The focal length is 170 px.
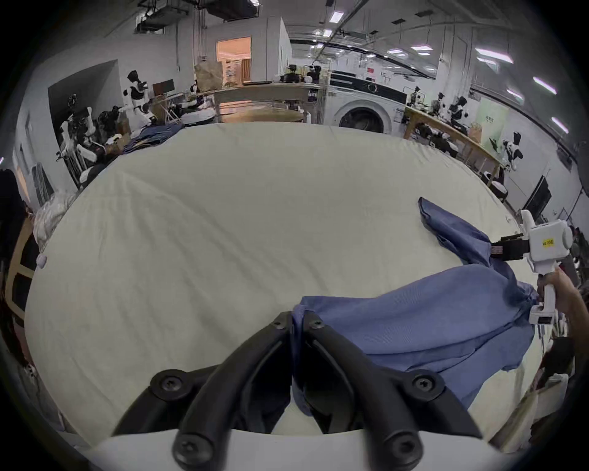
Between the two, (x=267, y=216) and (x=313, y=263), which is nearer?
(x=313, y=263)

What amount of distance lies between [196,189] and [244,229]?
0.155m

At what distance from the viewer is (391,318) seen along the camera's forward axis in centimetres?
15.0

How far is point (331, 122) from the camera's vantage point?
1.034 m

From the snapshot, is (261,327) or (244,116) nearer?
(261,327)

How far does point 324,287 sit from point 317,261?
0.036 metres

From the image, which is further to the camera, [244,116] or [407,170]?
[244,116]

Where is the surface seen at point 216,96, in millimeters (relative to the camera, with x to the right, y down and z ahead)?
(-588, -1049, 946)

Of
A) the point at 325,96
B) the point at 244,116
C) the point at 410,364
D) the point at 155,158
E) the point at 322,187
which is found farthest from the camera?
the point at 244,116

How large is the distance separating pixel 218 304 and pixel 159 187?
305 millimetres

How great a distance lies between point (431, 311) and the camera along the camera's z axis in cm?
15.2

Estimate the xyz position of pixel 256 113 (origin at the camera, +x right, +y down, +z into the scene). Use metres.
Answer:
(-0.363, -1.153, 1.355)

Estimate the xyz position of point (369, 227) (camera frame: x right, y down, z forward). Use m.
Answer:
(0.120, -0.014, 0.262)

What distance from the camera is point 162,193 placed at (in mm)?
285

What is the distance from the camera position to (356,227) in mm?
259

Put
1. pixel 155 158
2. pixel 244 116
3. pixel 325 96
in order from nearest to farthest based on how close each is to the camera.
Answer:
pixel 155 158 < pixel 325 96 < pixel 244 116

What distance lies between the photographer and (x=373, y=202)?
30.6 centimetres

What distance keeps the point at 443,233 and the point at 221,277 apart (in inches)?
14.61

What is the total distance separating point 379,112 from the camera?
0.931m

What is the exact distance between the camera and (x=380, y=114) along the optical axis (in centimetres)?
93.8

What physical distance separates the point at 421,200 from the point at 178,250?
45.6 cm

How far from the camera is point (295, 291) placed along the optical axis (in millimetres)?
189

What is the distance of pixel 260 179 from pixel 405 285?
0.308 m
